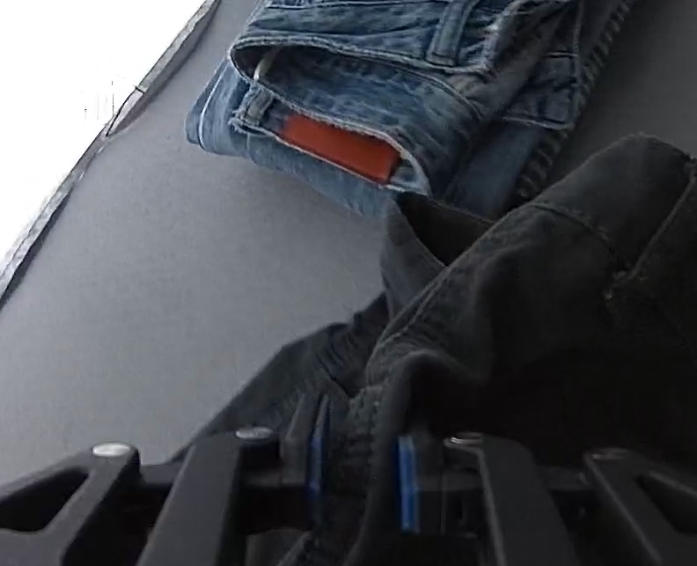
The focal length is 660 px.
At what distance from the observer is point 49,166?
1.711 ft

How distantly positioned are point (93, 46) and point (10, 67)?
3.27 inches

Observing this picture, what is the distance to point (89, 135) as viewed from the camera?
544 millimetres

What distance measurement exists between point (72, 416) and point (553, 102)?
0.355m

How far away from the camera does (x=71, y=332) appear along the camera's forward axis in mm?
453

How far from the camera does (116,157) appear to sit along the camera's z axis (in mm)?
542

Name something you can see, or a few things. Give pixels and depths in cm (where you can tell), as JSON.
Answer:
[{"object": "black trousers", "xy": [573, 304]}, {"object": "folded blue jeans", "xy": [441, 31], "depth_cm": 28.8}]

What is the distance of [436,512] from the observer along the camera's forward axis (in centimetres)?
9.3

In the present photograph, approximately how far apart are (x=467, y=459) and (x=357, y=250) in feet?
0.905

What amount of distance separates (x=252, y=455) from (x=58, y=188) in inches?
20.19

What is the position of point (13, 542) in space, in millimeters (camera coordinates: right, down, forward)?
(-37, 29, 62)

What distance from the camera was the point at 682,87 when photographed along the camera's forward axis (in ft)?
1.028

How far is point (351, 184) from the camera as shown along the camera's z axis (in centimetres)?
33.8

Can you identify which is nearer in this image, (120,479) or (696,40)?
(120,479)

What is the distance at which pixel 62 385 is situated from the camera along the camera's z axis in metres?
0.431

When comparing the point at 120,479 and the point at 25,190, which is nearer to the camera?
the point at 120,479

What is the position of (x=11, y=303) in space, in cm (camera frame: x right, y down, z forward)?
(-29.0, 2.0, 51.5)

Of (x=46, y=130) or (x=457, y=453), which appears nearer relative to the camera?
(x=457, y=453)
